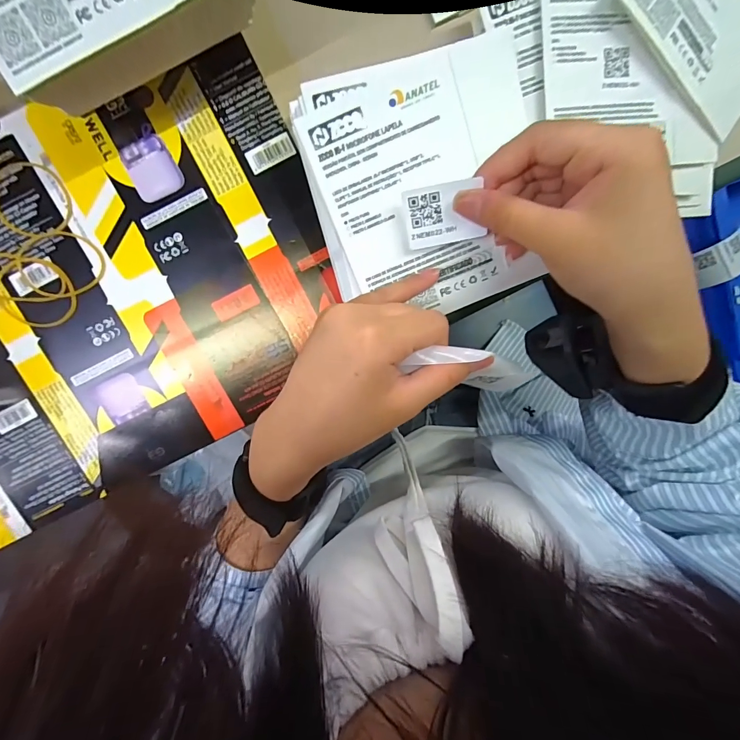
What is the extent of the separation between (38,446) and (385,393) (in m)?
0.265

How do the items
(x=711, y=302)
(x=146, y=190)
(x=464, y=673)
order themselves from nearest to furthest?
(x=464, y=673), (x=146, y=190), (x=711, y=302)

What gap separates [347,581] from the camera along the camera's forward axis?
0.642 feet

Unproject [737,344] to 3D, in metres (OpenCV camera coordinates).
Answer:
(0.407, -0.028, 0.417)

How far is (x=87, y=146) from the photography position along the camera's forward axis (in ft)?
0.784

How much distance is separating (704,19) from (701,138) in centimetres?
6.2

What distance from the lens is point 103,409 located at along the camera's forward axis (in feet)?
0.868

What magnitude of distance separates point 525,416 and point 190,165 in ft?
1.208

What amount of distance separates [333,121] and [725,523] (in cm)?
29.8

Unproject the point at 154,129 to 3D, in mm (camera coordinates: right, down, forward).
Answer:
(-136, -152, 239)

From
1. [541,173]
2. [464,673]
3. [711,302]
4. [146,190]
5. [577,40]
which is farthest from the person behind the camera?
[711,302]

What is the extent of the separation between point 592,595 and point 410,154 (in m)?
0.217

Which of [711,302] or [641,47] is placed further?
[711,302]

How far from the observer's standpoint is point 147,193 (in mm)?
245

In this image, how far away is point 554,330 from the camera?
23.0 cm

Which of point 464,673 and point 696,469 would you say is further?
point 696,469

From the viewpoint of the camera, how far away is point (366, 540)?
0.218 m

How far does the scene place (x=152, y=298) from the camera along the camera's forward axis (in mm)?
254

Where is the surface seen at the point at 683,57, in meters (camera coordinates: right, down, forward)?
(0.178, -0.177, 0.214)

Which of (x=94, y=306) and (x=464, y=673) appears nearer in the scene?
(x=464, y=673)

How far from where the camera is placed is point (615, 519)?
0.210m

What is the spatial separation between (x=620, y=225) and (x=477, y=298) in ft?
0.262

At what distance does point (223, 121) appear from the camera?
23.9 centimetres
